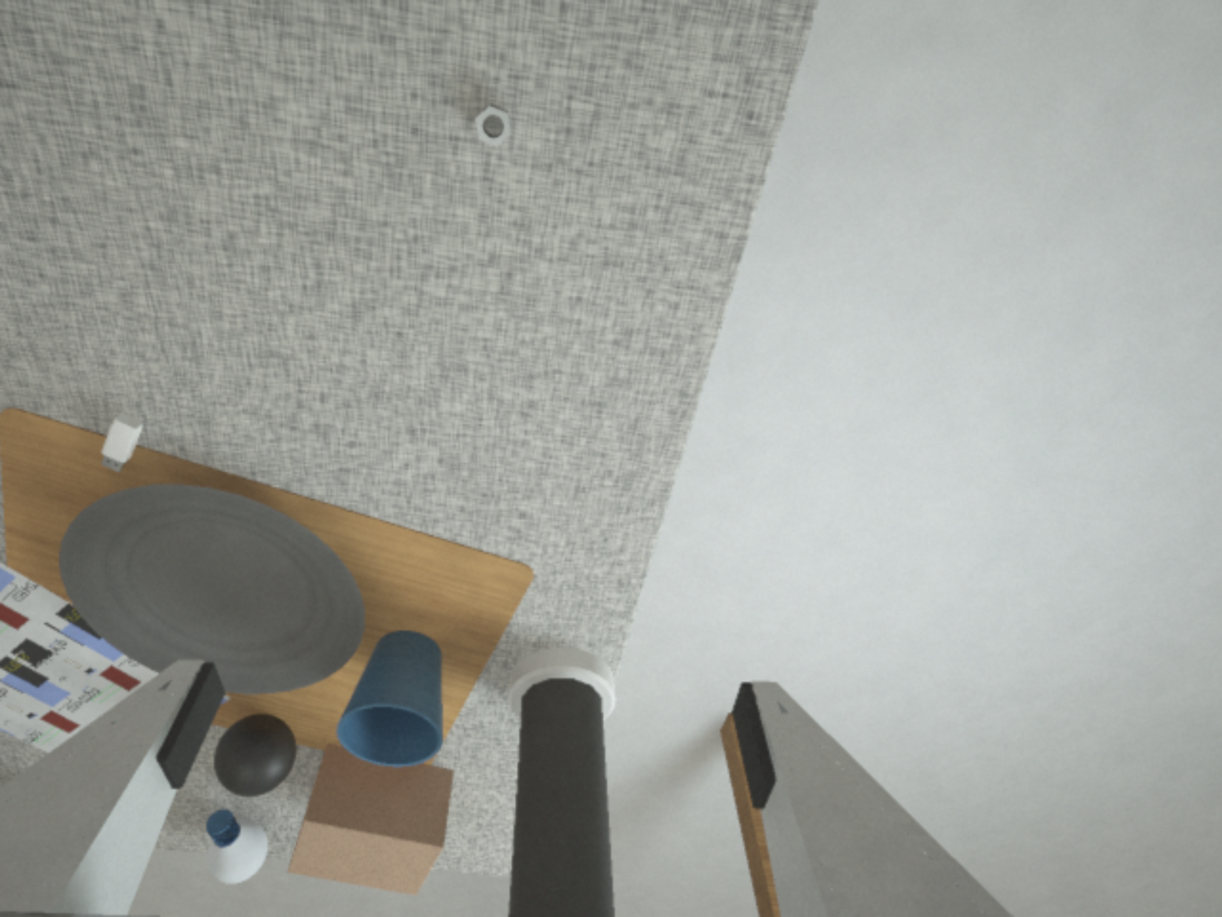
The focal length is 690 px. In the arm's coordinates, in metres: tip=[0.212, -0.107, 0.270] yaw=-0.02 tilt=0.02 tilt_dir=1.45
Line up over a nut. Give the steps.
Nut: at (482, 125)
Going straight down, the gripper lands at: (533, 217)
Gap right in the picture ≈ -0.025 m
Gap up in the picture ≈ 0.046 m
Picture right, in the arm's axes = (cos(yaw), sin(yaw)) = (cos(-0.02), sin(-0.02)) = (1.000, -0.020)
Picture up, in the arm's axes = (-sin(yaw), cos(yaw)) = (0.020, 1.000)
Move = gap right × picture right + gap up × picture up = -0.025 × (1.000, -0.020) + 0.046 × (0.020, 1.000) = (-0.024, 0.046) m
New position = tip + move = (0.212, -0.107) + (-0.024, 0.046) = (0.188, -0.061) m
Distance to move = √((-0.024)² + 0.046²) = 0.052 m
Lined up to begin with (within 0.02 m)? 0.052 ≥ 0.02, so no
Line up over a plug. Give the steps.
Plug: at (121, 442)
Going straight down, the gripper lands at: (533, 217)
Gap right in the picture ≈ -0.261 m
Gap up in the picture ≈ -0.148 m
Picture right, in the arm's axes = (cos(yaw), sin(yaw)) = (cos(-0.02), sin(-0.02)) = (1.000, -0.020)
Picture up, in the arm's axes = (-sin(yaw), cos(yaw)) = (0.020, 1.000)
Move = gap right × picture right + gap up × picture up = -0.261 × (1.000, -0.020) + (-0.148) × (0.020, 1.000) = (-0.264, -0.143) m
New position = tip + move = (0.212, -0.107) + (-0.264, -0.143) = (-0.052, -0.250) m
Distance to move = √((-0.264)² + (-0.143)²) = 0.300 m
Lined up to begin with (within 0.02 m)? 0.300 ≥ 0.02, so no
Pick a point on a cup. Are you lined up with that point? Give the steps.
Cup: at (398, 684)
Going straight down, the gripper lands at: (533, 217)
Gap right in the picture ≈ -0.090 m
Gap up in the picture ≈ -0.322 m
Picture right, in the arm's axes = (cos(yaw), sin(yaw)) = (cos(-0.02), sin(-0.02)) = (1.000, -0.020)
Picture up, in the arm's axes = (-sin(yaw), cos(yaw)) = (0.020, 1.000)
Move = gap right × picture right + gap up × picture up = -0.090 × (1.000, -0.020) + (-0.322) × (0.020, 1.000) = (-0.096, -0.320) m
New position = tip + move = (0.212, -0.107) + (-0.096, -0.320) = (0.116, -0.427) m
Distance to move = √((-0.096)² + (-0.320)²) = 0.334 m
Lined up (within 0.02 m)? 0.334 ≥ 0.02, so no
